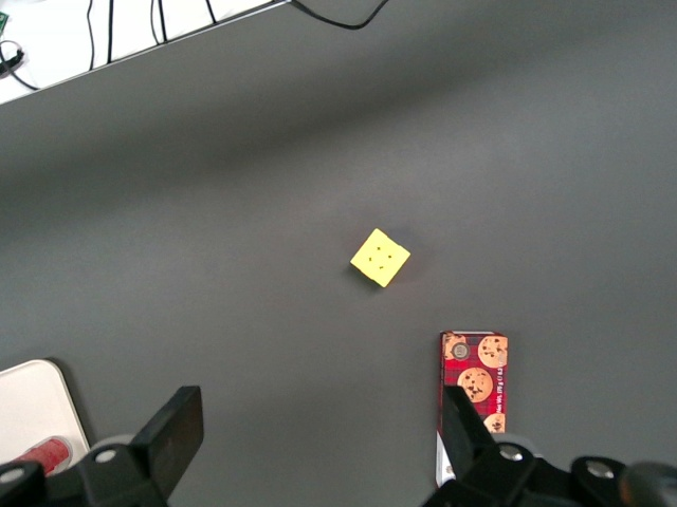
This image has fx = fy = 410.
**Question:** Is the part of the red cookie box at [473, 386] lost if only the left half of the frame is kept?
**Answer:** yes

**Question:** Which vertical edge of the picture, right or left, is furthest from the red cookie box at [473, 386]?
**Answer:** left

